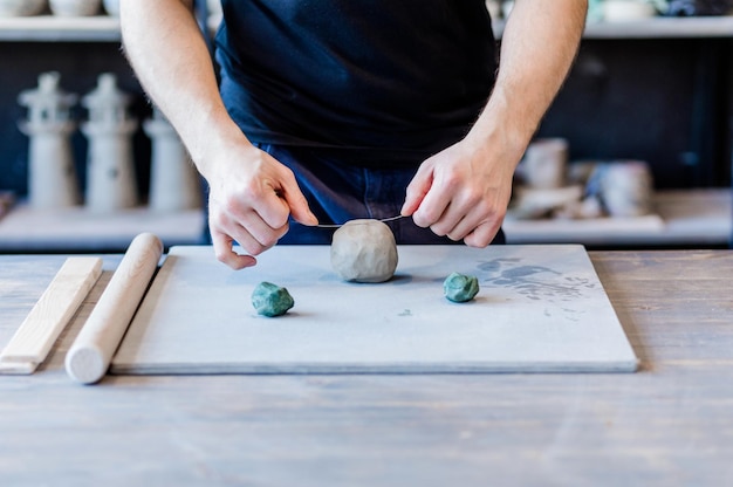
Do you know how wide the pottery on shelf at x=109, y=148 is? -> 0.08 m
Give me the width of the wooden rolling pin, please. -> 0.04 m
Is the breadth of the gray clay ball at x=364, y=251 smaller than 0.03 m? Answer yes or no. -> No
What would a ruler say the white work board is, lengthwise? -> 0.50 m
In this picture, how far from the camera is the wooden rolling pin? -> 1.59 m
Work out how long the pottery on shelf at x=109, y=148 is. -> 0.27 m
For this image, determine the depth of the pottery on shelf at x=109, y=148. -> 2.97 m
